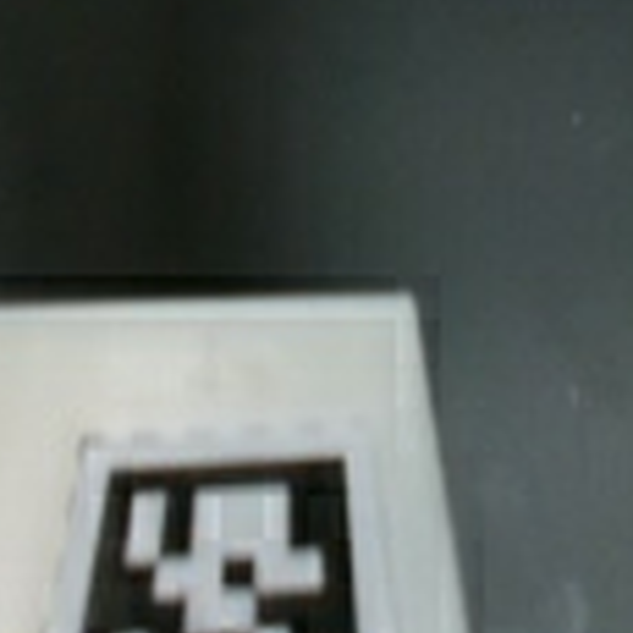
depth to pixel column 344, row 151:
141 millimetres
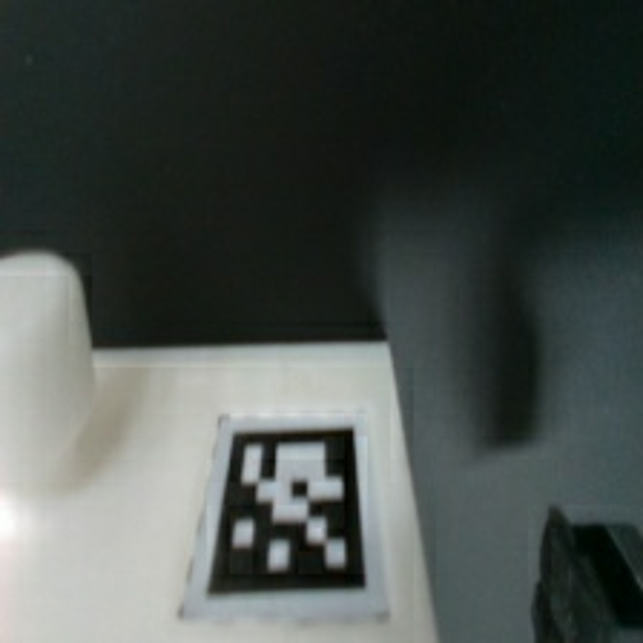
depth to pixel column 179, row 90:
106 millimetres
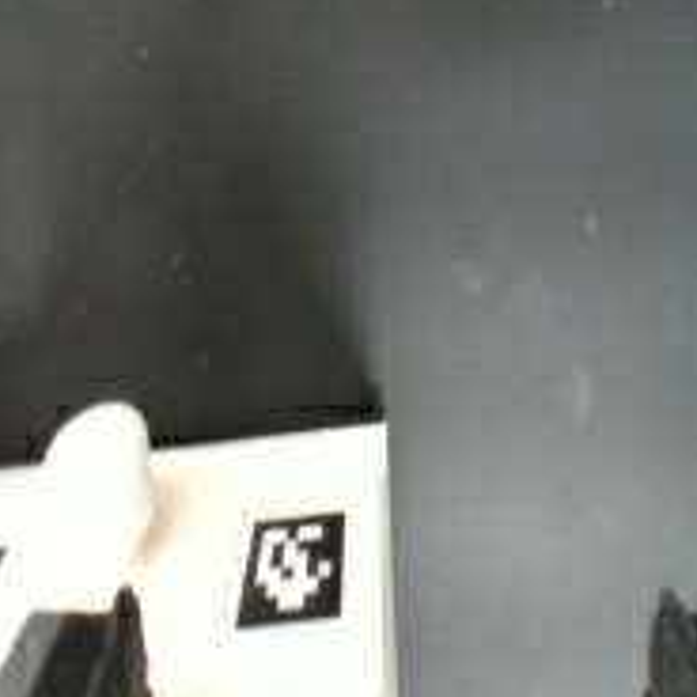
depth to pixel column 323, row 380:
146 millimetres
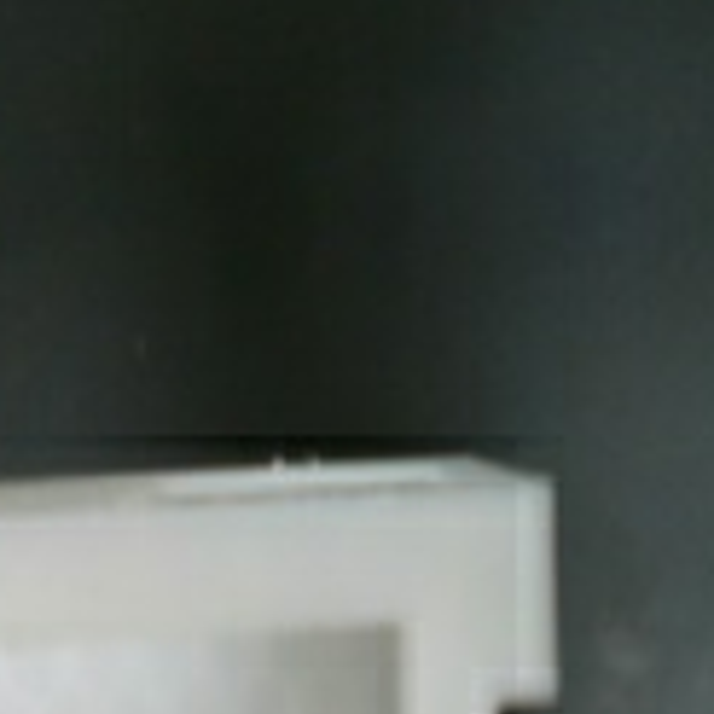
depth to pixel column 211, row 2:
133 millimetres
